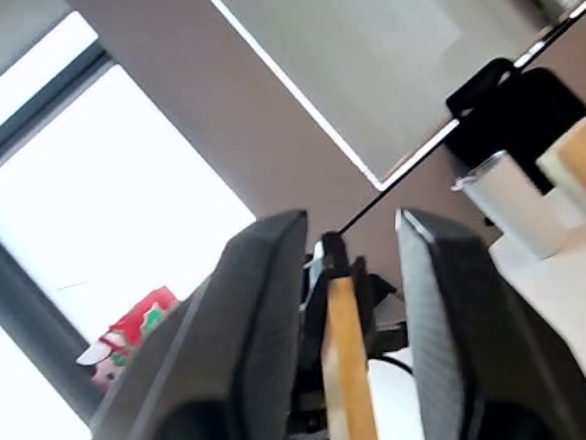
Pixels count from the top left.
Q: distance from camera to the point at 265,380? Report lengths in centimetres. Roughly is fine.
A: 7 centimetres
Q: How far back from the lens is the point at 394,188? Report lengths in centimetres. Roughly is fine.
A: 175 centimetres
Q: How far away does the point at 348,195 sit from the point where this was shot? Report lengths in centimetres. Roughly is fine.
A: 177 centimetres
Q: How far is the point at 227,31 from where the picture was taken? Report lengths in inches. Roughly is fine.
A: 71 inches
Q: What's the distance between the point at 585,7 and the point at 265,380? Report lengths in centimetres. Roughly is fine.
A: 224 centimetres
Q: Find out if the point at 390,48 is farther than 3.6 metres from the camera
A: No
